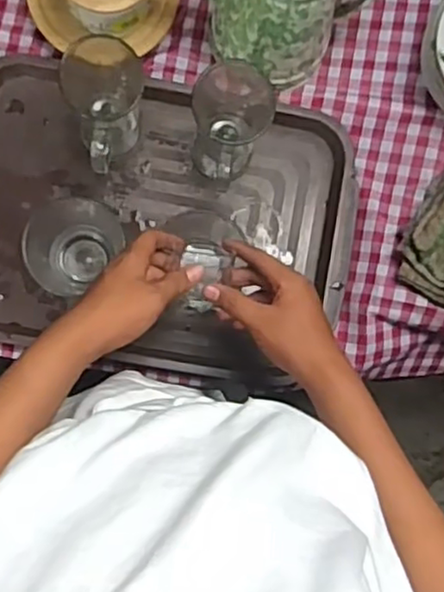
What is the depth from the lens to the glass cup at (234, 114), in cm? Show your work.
Edge pixels: (227, 60), (227, 183)
Real size across the line of sight: about 12.7 cm
Size in pixels = 183 - 60 = 123 px
Focal length: about 670 px
Distance = focal length * real size / size in pixels = 670 * 12.7 / 123 = 69.2 cm
